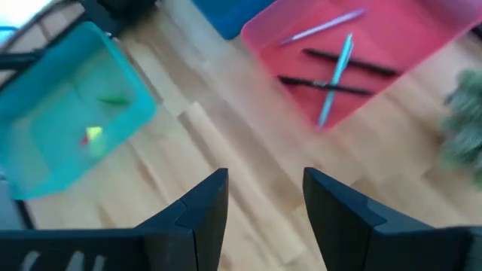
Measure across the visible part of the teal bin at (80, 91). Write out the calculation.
Physical size ≈ 19.3 cm
Edge pixels: (25, 72), (97, 161)
Apparent size = √((97 − 25)² + (161 − 72)²) = 114 px
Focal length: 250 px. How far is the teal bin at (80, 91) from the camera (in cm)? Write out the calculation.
Distance from the camera = focal length × physical size / apparent size = 250 × 19.3 / 114 = 42.3 cm
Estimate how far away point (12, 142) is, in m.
0.448
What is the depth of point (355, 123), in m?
0.350
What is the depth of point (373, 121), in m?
0.345
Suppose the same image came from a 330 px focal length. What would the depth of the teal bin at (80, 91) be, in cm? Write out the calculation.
Distance from the camera = focal length × physical size / apparent size = 330 × 19.3 / 114 = 55.9 cm
